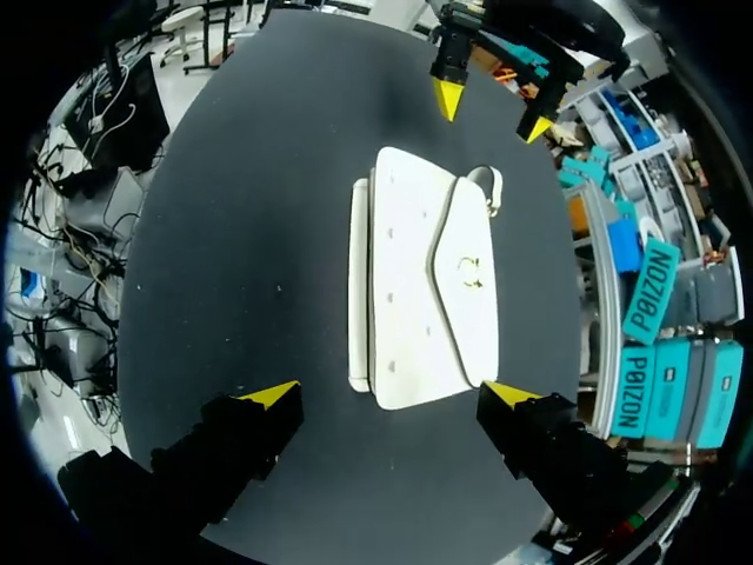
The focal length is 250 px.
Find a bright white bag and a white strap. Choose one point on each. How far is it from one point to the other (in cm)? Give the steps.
Bright white bag: at (421, 285), depth ~ 18.4 cm
White strap: at (485, 173), depth ~ 25.8 cm
Offset across the image ~ 16.4 cm
Depth offset = 25.8 - 18.4 = 7.4 cm
Straight-line distance = sqrt(offset across the image**2 + depth offset**2) = sqrt(16.4**2 + 7.4**2) = 18.0 cm
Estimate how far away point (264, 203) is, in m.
0.193
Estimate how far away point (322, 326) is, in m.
0.202
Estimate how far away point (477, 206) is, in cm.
22.3
